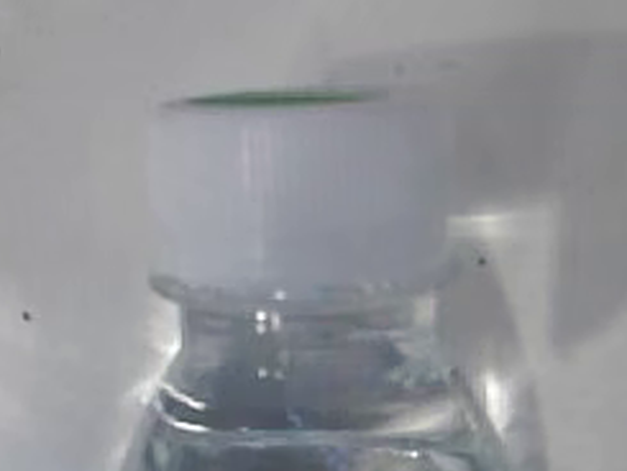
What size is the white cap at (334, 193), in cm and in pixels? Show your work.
Physical size ~ 3.8 cm
Endpoints: (152, 193), (446, 193)
Size in the image = 446 - 152 = 294 px
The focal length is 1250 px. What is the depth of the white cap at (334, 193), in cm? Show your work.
Distance from the camera = focal length * physical size / size in the image = 1250 * 3.8 / 294 = 16.2 cm
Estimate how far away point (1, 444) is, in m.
0.171
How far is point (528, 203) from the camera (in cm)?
16.1
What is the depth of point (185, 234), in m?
0.162
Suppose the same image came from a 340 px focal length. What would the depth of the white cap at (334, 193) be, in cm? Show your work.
Distance from the camera = focal length * physical size / size in the image = 340 * 3.8 / 294 = 4.4 cm
